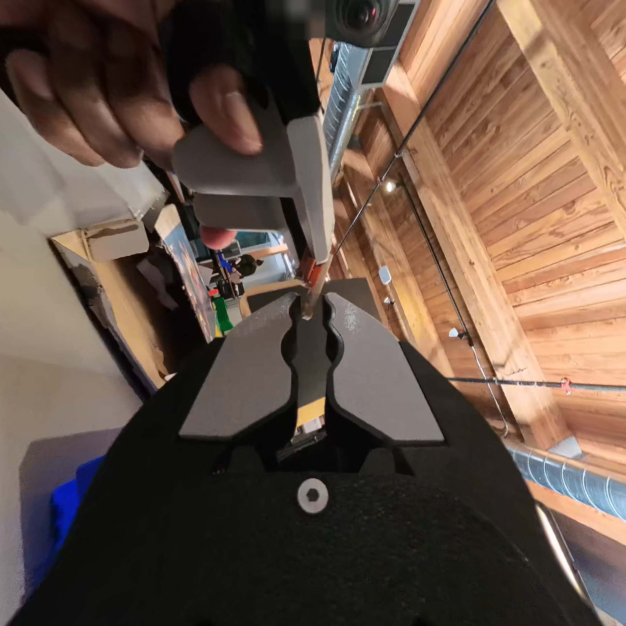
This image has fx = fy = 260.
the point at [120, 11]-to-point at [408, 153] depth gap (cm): 270.1
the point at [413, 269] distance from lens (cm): 389.8
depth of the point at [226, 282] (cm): 487.4
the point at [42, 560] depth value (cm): 15.7
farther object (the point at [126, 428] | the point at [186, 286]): point at [186, 286]
